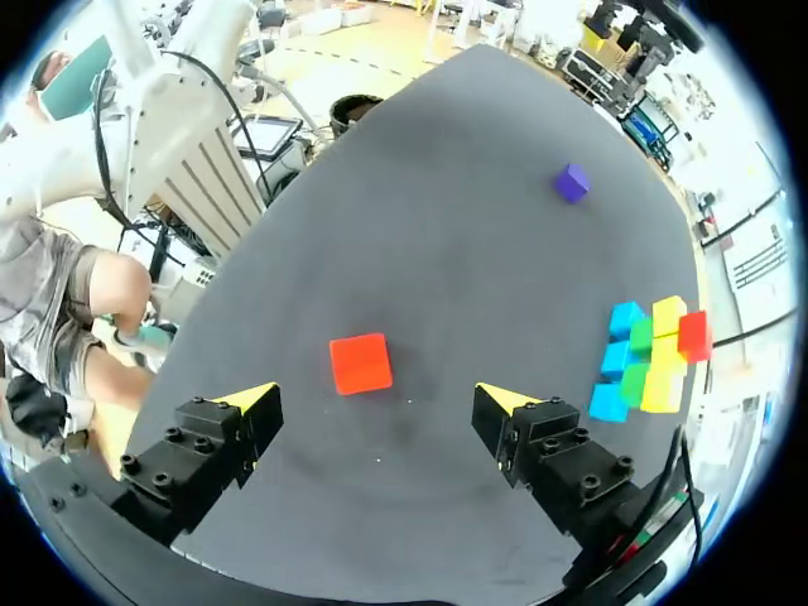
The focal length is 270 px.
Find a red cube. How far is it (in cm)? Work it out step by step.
Location: (360, 362)
Endpoints: (332, 369), (388, 358)
Size in pixels = sqrt((388 - 332)^2 + (369 - 358)^2) = 57 px
Physical size: about 3.0 cm
Distance = focal length * physical size / size in pixels = 270 * 3.0 / 57 = 14.2 cm
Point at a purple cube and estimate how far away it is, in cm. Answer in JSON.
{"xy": [571, 183], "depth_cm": 21.6}
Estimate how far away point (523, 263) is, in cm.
19.5
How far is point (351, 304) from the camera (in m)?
0.175
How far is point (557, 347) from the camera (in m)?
0.178
